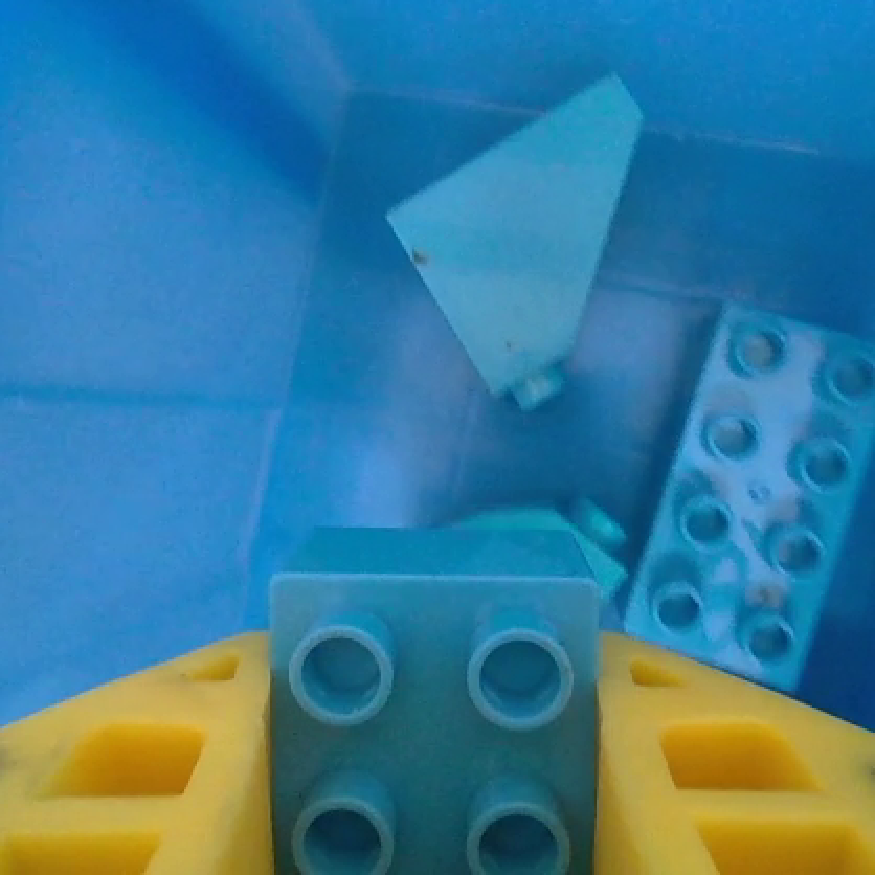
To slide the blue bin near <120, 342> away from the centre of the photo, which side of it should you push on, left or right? right
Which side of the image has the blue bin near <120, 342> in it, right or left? left
